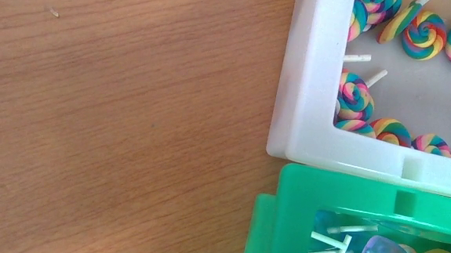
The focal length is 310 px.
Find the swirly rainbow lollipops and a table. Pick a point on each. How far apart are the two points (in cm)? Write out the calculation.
Swirly rainbow lollipops: at (423, 36), depth: about 16.5 cm
Table: at (118, 99), depth: about 14.7 cm
Offset in the image plane: about 16.3 cm
Depth offset = 16.5 - 14.7 = 1.8 cm
Distance = sqrt(offset in the image plane^2 + depth offset^2) = sqrt(16.3^2 + 1.8^2) = 16.4 cm
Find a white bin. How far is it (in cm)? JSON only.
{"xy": [314, 99], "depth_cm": 7.9}
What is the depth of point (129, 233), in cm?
14.5
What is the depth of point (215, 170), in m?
0.153
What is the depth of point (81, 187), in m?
0.142
